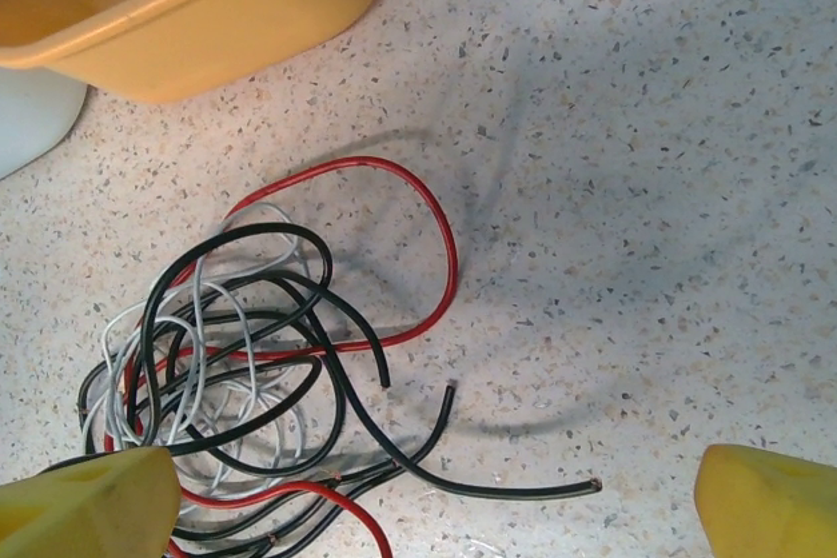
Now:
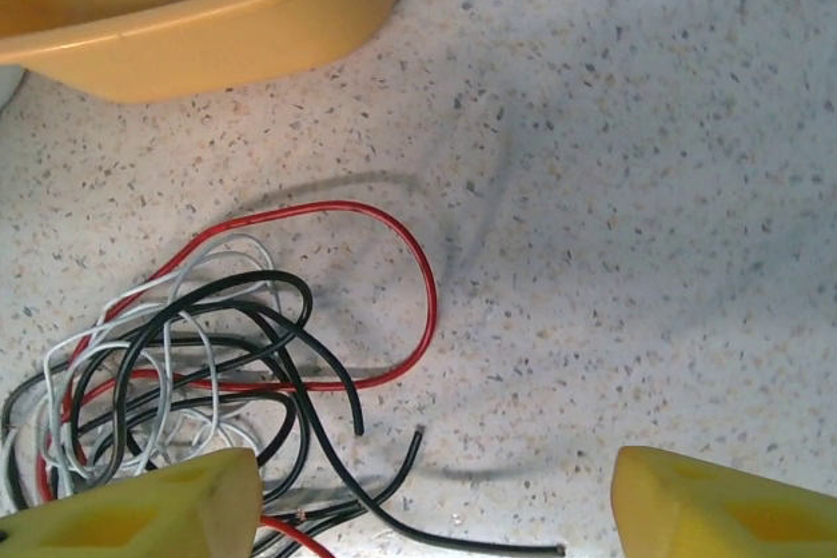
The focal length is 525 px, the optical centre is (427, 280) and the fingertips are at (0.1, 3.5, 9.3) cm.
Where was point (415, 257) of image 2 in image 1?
[431, 208]
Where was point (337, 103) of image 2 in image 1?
[348, 73]
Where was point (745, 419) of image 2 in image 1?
[816, 341]
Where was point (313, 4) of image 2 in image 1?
out of view
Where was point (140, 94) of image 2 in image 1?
[173, 92]
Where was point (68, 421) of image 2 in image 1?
[127, 399]
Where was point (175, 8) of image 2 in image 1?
out of view
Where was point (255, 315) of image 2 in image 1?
[282, 282]
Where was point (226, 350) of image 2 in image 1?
[263, 323]
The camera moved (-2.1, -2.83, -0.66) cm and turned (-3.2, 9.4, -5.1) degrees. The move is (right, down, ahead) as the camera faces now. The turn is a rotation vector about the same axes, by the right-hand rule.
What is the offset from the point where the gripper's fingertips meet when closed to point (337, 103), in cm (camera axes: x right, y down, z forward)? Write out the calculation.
In image 1: (348, 73)
Lens distortion: small
Without the rotation = (348, 73) rotated by (3.2, -9.4, 5.1) degrees = (275, 19)
Shift in y = 19 - 103 = -84 px
Pixels from centre = 19 - 280 = -261 px
Depth = (focal length × move down - pixels from centre × move ahead) / shift = (525 × (-2.83) - (-261) × (-0.66)) / (-84) = (-1485.75 - 172.26) / (-84) = -1658.01 / (-84) = 19.7 cm
Right of the camera = (x - centre x) × depth / focal length = (337 - 427) × 19.7 / 525 = -3.4 cm
Down from the camera = (y - centre y) × depth / focal length = (103 - 280) × 19.7 / 525 = -6.6 cm
From the fingertips = (right, down, depth) - fingertips = (-3.4, -6.6, 19.7) - (0.1, 3.5, 9.3) = (-3.5, -10.1, 10.4) cm
Between the fingers? no
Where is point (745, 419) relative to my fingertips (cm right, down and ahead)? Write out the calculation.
In image 1: (816, 341)
Lens distortion: small
Without the rotation = (816, 341) rotated by (3.2, -9.4, 5.1) degrees = (690, 334)
Shift in y = 334 - 419 = -85 px
Pixels from centre = 334 - 280 = 54 px
Depth = (focal length × move down - pixels from centre × move ahead) / shift = (525 × (-2.83) - 54 × (-0.66)) / (-85) = (-1485.75 - (-35.64)) / (-85) = -1450.11 / (-85) = 17.1 cm
Right of the camera ≈ 10.5 cm
Down from the camera ≈ 4.6 cm
From the fingertips = (right, down, depth) - fingertips = (10.5, 4.6, 17.1) - (0.1, 3.5, 9.3) = (10.4, 1.1, 7.8) cm
Between the fingers? no
